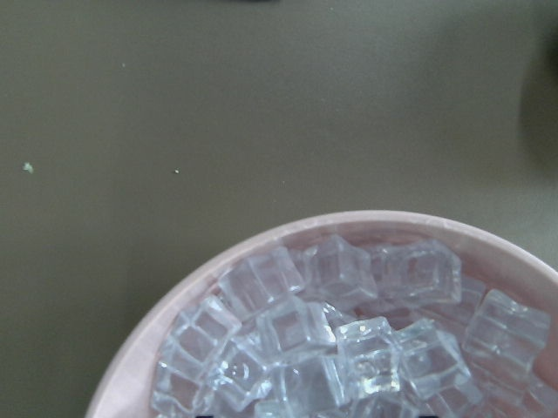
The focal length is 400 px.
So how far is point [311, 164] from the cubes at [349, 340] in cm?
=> My estimate is 10.4cm.
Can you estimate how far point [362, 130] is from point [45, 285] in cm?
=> My estimate is 20.1cm.
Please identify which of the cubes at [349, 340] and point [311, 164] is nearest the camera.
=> the cubes at [349, 340]
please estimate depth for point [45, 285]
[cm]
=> The depth is 22.8cm.
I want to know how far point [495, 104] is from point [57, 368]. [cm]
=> Close to 29.3cm.
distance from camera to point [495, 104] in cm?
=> It's about 23.4cm away.
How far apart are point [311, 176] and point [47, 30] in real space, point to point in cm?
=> ~17.3cm
